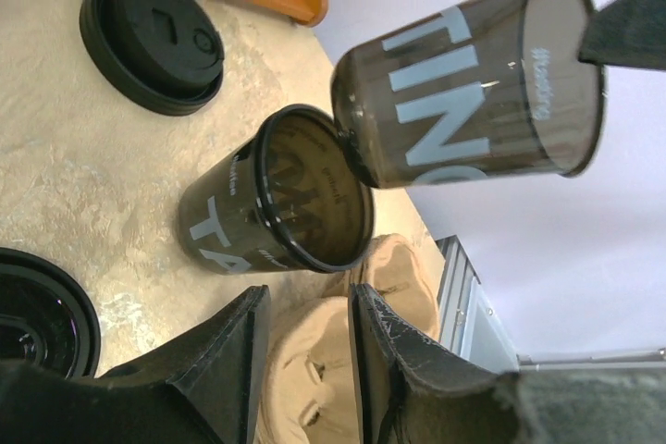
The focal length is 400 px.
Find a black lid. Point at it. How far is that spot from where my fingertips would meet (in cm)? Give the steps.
Where the fingertips would meet: pixel (310, 293), depth: about 14.8 cm
Black lid: pixel (153, 41), depth: about 22.9 cm
Ahead = object depth - fingertip depth = 22.9 - 14.8 = 8.1 cm
Right of the fingertips: about -9.6 cm
Down from the fingertips: about -13.2 cm
Straight-line distance = sqrt(ahead^2 + right^2 + down^2) = sqrt(8.1^2 + (-9.6)^2 + (-13.2)^2) = 18.2 cm
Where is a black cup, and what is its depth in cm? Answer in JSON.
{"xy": [277, 208], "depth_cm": 18.1}
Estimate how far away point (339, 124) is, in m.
0.17
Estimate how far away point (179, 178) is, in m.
0.26
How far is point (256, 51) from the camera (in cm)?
34.5
